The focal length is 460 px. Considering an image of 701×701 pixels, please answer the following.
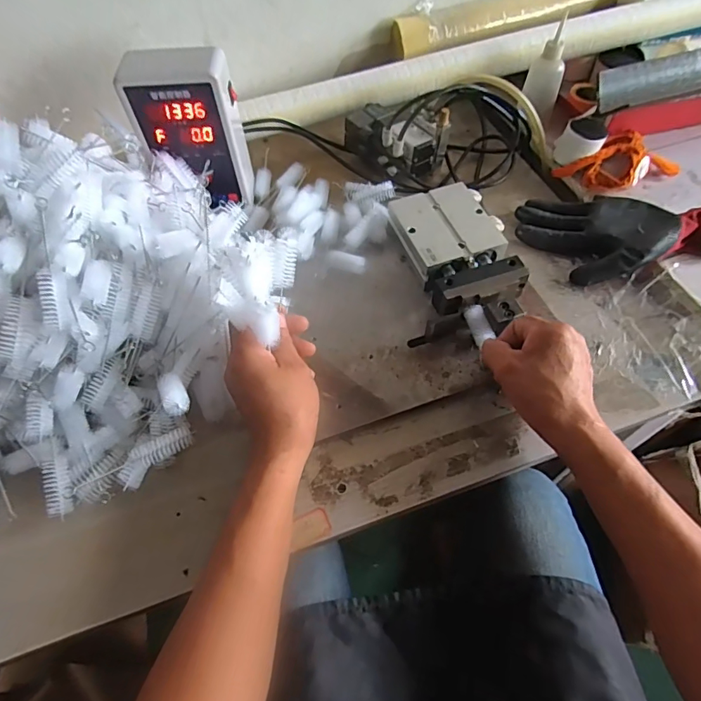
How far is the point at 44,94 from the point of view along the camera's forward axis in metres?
0.609

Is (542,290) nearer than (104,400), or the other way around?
(104,400)

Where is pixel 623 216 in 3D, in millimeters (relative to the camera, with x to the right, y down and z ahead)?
(320, -157, 545)

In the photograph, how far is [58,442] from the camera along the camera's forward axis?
41.8cm

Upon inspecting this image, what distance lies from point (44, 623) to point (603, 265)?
62.9cm

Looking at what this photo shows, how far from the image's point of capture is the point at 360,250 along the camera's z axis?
0.547m

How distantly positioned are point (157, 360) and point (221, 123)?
27.3 centimetres

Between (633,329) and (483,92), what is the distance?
1.088 ft

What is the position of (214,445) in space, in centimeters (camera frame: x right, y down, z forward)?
(-12.8, 9.0, 43.9)

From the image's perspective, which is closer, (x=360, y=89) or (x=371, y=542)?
(x=360, y=89)

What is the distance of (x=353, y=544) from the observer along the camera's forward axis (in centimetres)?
105.8

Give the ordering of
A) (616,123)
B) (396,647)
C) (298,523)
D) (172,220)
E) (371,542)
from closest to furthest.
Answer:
(298,523), (172,220), (396,647), (616,123), (371,542)

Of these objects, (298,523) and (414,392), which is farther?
(414,392)

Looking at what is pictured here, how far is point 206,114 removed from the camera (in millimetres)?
505

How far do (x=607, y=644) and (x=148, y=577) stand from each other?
435 millimetres

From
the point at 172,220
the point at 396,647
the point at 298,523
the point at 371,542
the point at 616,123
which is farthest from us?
the point at 371,542

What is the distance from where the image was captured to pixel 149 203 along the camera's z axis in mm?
442

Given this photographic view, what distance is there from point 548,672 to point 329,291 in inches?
17.02

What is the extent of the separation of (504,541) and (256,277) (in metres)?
0.399

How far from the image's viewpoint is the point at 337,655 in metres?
0.482

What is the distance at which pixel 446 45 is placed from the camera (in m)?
0.664

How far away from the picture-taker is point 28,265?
0.391 m

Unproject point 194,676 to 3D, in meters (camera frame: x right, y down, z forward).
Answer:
(-0.103, 0.215, 0.306)
